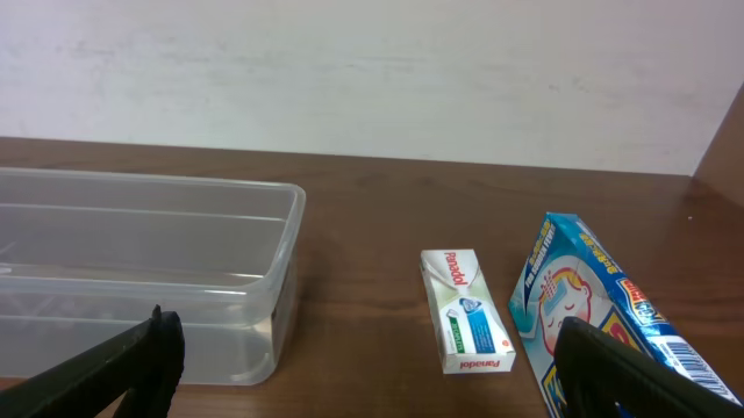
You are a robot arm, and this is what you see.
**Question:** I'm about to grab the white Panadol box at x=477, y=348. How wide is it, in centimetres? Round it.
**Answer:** 5 cm

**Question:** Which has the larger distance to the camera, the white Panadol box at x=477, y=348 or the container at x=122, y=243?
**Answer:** the container

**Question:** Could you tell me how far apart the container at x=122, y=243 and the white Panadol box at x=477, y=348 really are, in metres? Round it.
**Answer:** 0.32 m

